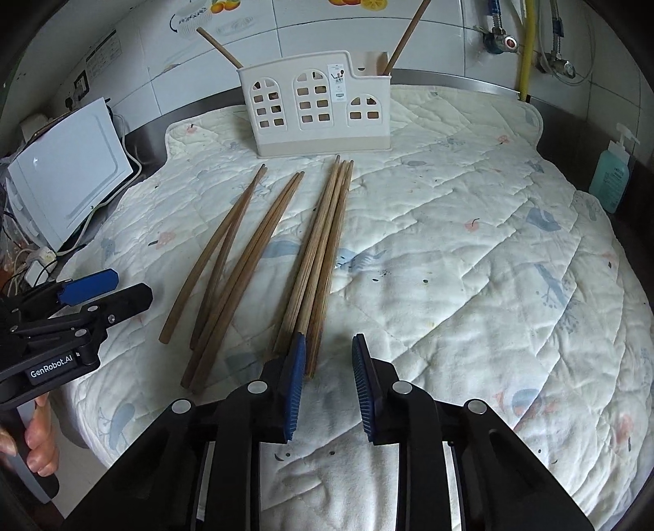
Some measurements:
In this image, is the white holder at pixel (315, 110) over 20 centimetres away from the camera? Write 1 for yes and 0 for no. 1
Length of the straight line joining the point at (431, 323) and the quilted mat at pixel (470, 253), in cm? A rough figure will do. 7 centimetres
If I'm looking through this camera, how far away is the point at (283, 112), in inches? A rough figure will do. 11 inches
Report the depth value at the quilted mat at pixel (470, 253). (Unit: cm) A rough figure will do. 16 centimetres
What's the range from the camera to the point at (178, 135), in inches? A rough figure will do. 17 inches
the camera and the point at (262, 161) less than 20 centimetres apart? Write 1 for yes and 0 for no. 0
